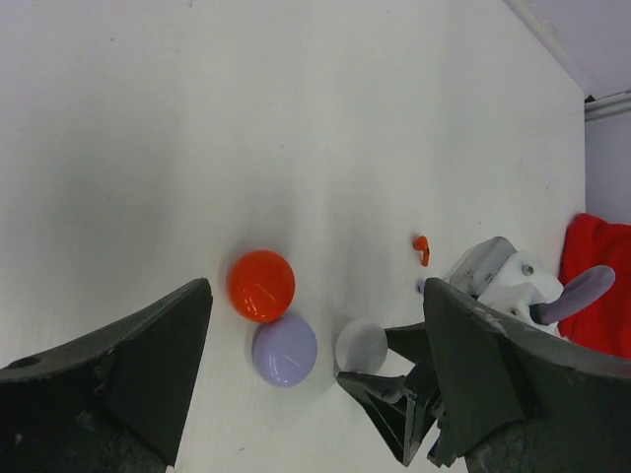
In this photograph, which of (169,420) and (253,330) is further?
(253,330)

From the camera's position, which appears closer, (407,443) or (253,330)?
(407,443)

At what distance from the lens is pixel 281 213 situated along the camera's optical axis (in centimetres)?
29.0

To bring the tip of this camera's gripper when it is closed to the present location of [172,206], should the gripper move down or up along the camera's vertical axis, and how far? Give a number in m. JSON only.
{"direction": "up", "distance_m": 0.037}

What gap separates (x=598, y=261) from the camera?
63.5 cm

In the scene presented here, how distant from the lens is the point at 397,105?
0.384 m

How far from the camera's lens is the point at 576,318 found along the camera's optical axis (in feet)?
1.944

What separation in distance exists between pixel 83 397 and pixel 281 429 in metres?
0.242

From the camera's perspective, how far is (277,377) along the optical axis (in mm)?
259

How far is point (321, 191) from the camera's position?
0.317m

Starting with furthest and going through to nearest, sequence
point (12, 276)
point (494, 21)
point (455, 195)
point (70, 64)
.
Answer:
1. point (494, 21)
2. point (455, 195)
3. point (70, 64)
4. point (12, 276)

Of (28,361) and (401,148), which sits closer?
(28,361)

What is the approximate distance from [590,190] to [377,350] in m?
0.713

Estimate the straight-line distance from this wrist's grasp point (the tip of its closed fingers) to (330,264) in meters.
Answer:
0.170

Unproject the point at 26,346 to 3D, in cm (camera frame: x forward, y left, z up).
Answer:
(18.9, 14.7, -5.5)

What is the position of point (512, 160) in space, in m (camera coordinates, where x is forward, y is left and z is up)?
(0.540, -0.269, 0.107)

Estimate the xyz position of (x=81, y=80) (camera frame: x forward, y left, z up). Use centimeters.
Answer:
(21.0, 13.3, 8.6)

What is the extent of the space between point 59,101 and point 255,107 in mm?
122

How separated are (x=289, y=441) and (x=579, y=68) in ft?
2.576

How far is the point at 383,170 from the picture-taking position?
1.198 ft

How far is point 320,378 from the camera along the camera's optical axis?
0.306 meters

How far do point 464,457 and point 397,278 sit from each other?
266 millimetres

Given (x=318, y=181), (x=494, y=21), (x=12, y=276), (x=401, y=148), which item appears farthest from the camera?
(x=494, y=21)

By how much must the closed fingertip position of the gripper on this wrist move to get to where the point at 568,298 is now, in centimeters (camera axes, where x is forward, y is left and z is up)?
(0.1, -10.0, -0.5)

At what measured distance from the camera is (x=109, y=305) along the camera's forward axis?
214 millimetres

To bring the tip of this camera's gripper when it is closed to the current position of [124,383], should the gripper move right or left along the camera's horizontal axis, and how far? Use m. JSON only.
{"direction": "left", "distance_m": 0.040}

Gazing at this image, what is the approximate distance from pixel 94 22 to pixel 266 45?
0.382 ft
